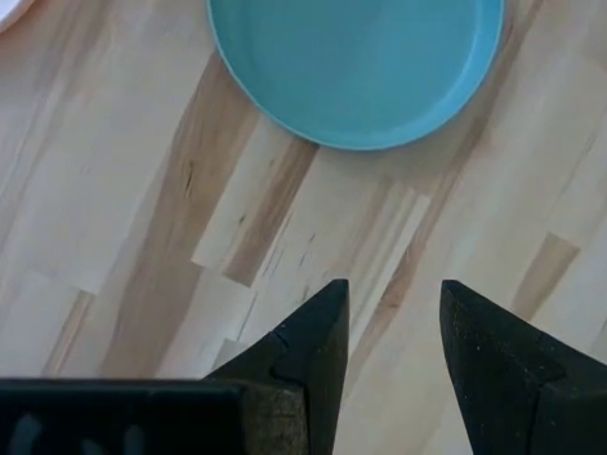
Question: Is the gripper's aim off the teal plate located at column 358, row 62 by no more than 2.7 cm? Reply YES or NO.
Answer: NO

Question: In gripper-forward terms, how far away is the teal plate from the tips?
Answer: About 20.5 cm

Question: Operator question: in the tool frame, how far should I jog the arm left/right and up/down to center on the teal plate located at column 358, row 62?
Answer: Left 1.3 cm and up 6.3 cm

